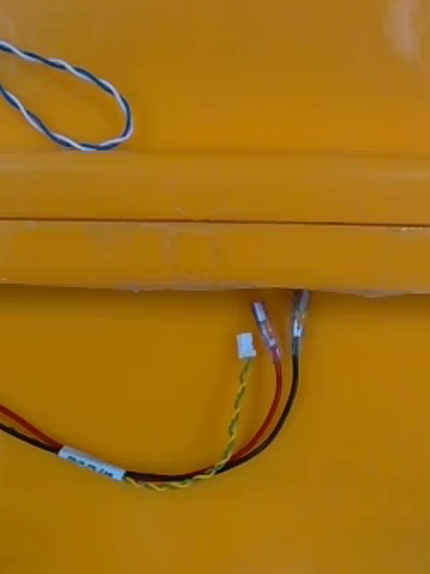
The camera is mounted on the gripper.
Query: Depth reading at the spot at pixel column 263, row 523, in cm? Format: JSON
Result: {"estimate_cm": 23.8}
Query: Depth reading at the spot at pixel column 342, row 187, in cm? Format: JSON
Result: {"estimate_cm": 16.2}
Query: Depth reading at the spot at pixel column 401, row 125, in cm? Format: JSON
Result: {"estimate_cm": 22.2}
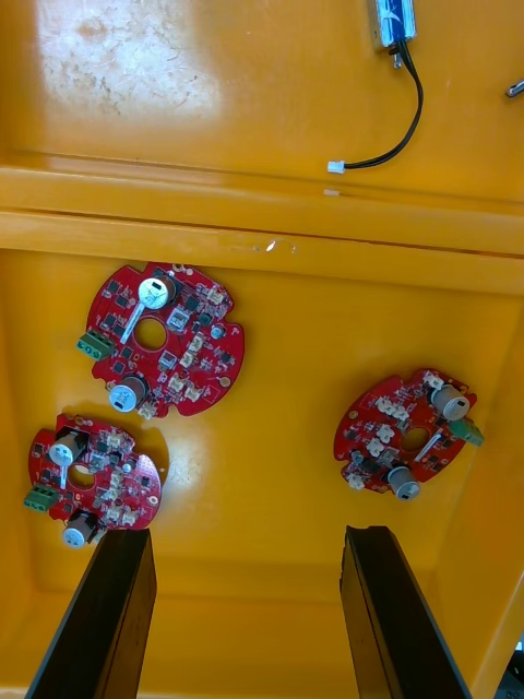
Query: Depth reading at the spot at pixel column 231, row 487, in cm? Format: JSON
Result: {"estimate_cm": 29.1}
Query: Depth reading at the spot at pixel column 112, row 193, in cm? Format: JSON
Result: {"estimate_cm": 16.1}
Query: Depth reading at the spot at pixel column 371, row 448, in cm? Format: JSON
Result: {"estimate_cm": 26.4}
